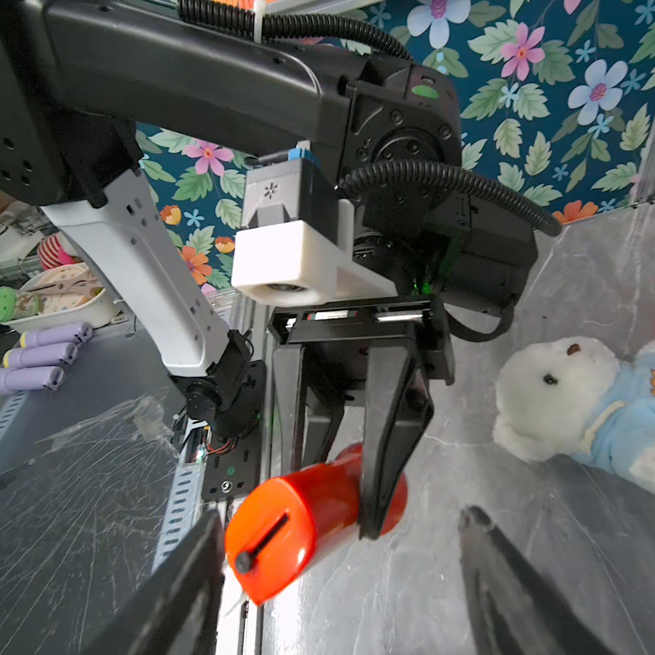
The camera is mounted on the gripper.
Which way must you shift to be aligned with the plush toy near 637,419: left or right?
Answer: Right.
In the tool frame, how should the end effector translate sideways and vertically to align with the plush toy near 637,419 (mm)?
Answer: 257 mm right, 123 mm down.
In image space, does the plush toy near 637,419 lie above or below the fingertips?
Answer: Above.
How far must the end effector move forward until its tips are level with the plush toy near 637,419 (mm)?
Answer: 184 mm.
